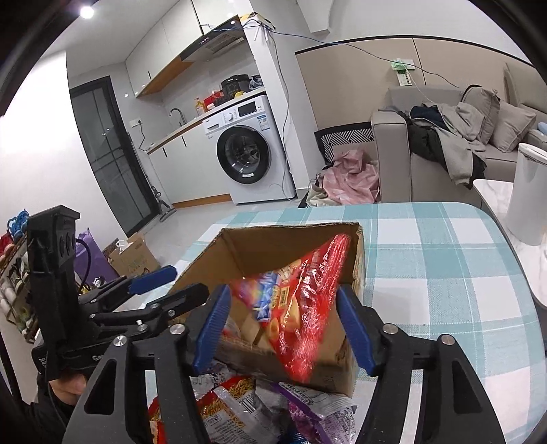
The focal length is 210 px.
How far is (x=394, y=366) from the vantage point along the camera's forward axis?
0.056 metres

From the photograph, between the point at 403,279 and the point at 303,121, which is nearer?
the point at 403,279

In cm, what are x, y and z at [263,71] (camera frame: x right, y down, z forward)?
(-16.6, -137.8, 135.5)

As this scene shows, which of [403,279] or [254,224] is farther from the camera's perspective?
[254,224]

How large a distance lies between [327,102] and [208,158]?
1.552 metres

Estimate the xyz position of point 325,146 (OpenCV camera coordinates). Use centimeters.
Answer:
(50.1, -104.5, 227.1)

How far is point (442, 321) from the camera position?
0.215 m

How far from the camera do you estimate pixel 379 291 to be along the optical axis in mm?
302

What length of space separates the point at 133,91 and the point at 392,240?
3.726 metres

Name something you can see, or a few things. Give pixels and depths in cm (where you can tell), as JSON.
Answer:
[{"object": "open cardboard box", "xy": [274, 249], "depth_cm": 34.2}, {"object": "blurred red cracker bag", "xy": [301, 307]}]

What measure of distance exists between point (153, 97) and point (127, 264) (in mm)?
2739

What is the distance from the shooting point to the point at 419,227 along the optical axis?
15.31 inches

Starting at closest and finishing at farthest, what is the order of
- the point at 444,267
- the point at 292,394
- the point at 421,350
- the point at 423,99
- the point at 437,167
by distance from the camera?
the point at 421,350 < the point at 292,394 < the point at 444,267 < the point at 437,167 < the point at 423,99

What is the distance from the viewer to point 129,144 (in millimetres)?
2250

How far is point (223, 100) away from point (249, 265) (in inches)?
85.25

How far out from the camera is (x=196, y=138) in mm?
2093

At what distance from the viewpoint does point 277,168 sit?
205.0 centimetres

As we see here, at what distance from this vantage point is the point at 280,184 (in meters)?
2.157
